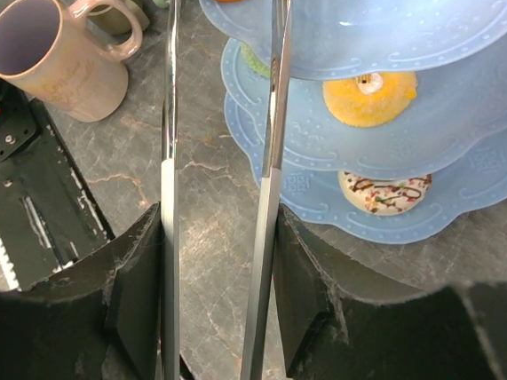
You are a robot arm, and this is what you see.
Moving the sprinkled donut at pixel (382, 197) which way, right or left, would make it less off-centre in the picture? left
To bring the sprinkled donut horizontally closer to the tan mug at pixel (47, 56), is moving it rightward in the image the wrong way? yes
The tan mug would linger in the frame longest under a pan in which direction, left or right? left
